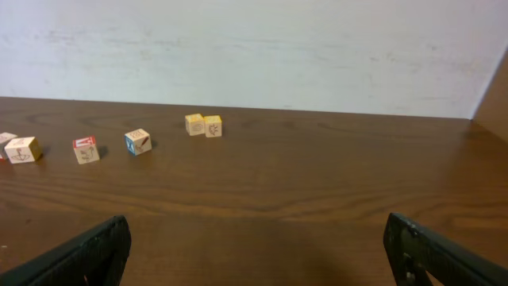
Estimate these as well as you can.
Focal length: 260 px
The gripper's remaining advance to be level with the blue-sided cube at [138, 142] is 30.1 cm.
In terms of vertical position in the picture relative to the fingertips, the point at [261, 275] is further down.
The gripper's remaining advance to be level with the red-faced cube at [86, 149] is 27.5 cm.
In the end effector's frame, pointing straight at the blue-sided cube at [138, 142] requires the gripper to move down.
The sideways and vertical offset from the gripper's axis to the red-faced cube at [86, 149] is 25.4 cm to the left and 10.1 cm down.
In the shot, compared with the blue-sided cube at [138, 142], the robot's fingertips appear lower.
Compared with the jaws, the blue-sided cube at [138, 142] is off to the left.
